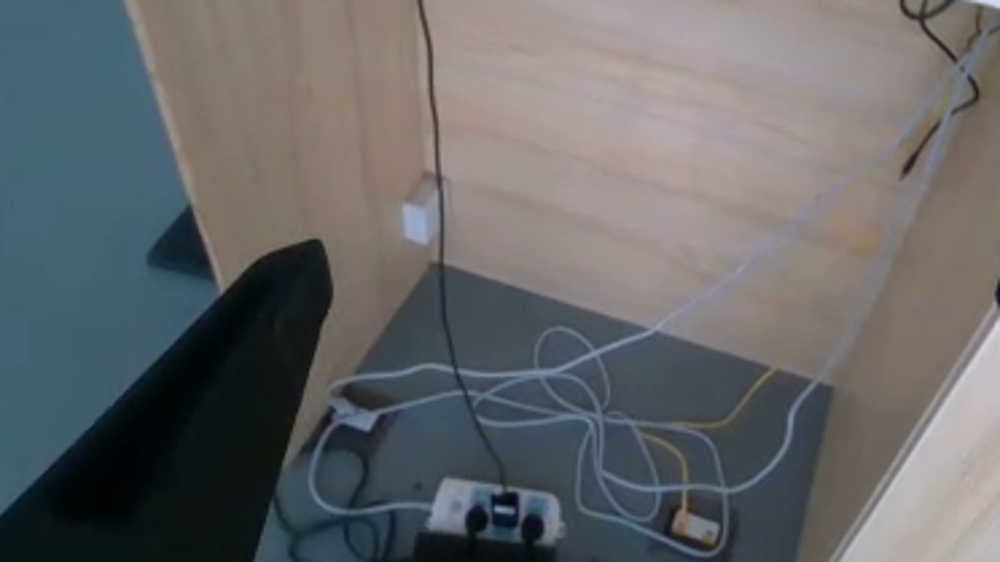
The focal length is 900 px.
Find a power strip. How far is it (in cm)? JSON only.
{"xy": [458, 509], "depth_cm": 125.4}
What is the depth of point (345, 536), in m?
1.247
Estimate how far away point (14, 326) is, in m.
1.442
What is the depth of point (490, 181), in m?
1.381
